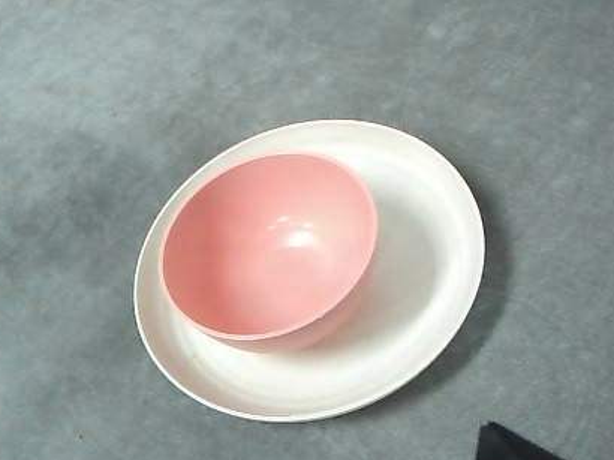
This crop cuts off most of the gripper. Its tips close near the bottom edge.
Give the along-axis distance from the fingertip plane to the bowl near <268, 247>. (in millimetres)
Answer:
about 284 mm
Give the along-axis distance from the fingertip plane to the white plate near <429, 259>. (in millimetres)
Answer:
about 250 mm
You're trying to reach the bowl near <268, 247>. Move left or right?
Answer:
right
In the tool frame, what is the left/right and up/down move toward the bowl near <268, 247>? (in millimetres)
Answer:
24 mm to the right and 55 mm down
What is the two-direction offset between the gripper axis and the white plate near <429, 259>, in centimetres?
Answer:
11.0 cm to the right and 5.1 cm down
